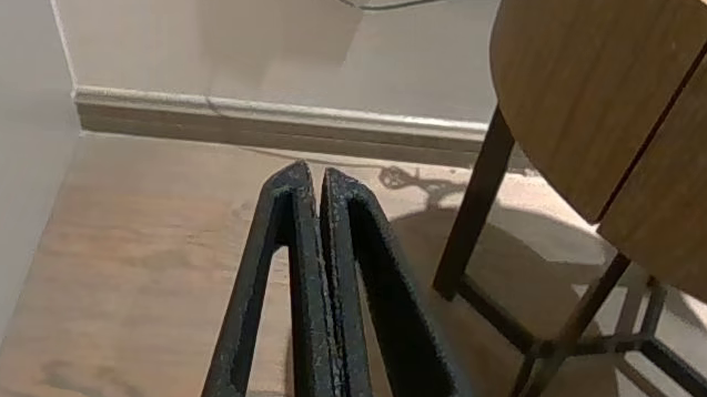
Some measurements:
Question: Work out how far pixel (96,353) is from the camera's viewpoint. Give it in centimetres.
Answer: 88.6 cm

Question: Looking at this photo, what's the depth of pixel (270,4)? Give it in centimetres.
Answer: 92.0 cm

Question: pixel (393,95) or pixel (24,165) nearer to camera
Answer: Pixel (24,165)

Question: distance camera pixel (315,89)
Give it in centimetres.
Answer: 104.1 cm

Question: Estimate the real-world distance between pixel (216,210) and pixel (315,89). Give it in centimetres.
Answer: 22.5 cm

Question: Work out how far pixel (216,210) is from the camera's viewpoint. Give it in centimetres.
Answer: 104.7 cm

